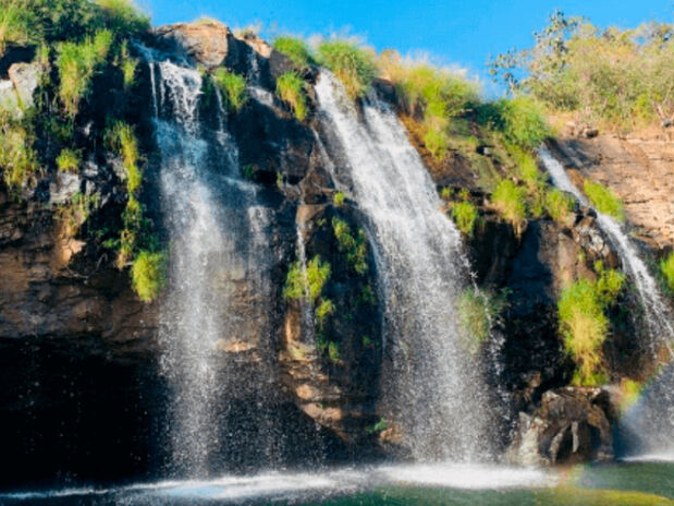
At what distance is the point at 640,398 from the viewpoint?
41.0ft

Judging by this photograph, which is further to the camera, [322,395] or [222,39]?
[222,39]

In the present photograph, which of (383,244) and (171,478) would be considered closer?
(171,478)

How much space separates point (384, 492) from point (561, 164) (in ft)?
38.5

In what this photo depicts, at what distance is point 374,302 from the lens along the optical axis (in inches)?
428

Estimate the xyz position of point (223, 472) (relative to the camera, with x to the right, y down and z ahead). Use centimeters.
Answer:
(-175, 339, 966)

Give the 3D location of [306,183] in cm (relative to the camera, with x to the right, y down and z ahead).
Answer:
(-59, -132, 1202)

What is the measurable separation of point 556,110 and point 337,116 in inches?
489

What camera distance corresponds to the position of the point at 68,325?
900cm

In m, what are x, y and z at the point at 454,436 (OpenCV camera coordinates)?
(1.97, 3.10, 10.82)

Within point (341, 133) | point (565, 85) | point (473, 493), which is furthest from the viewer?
point (565, 85)

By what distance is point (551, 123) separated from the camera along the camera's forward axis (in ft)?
61.8

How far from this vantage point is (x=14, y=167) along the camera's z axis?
8974 millimetres

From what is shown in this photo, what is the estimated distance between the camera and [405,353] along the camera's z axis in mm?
10900

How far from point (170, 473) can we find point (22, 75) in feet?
22.3

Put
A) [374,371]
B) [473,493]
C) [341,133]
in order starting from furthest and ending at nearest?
[341,133] → [374,371] → [473,493]

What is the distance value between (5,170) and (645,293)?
12.3 metres

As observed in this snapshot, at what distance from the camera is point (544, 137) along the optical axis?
1767 centimetres

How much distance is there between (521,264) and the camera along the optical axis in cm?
1292

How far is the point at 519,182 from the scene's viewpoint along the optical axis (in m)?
15.1

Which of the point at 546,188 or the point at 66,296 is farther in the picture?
the point at 546,188

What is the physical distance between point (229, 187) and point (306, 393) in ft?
12.6

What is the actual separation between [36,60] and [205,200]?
12.1 ft
